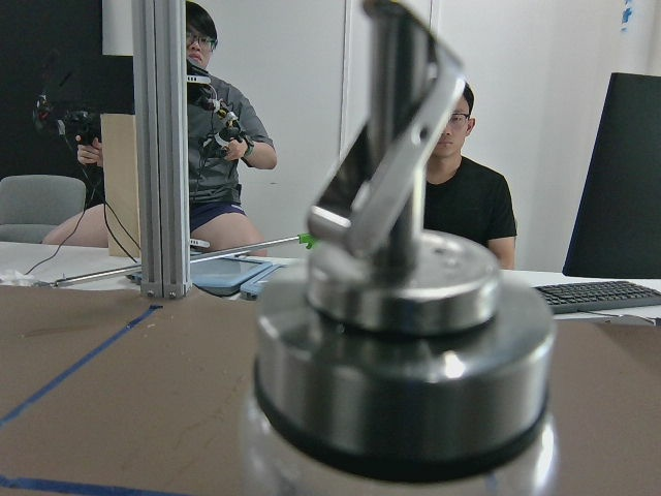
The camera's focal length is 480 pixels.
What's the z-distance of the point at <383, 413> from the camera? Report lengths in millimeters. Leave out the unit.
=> 165
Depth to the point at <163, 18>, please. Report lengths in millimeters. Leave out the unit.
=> 608
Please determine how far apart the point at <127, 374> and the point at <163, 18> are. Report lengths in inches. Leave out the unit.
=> 17.3
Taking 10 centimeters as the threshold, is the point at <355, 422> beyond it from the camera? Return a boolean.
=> true
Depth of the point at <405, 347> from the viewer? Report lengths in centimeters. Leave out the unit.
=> 17.2
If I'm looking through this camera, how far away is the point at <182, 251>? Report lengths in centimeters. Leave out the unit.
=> 67.3
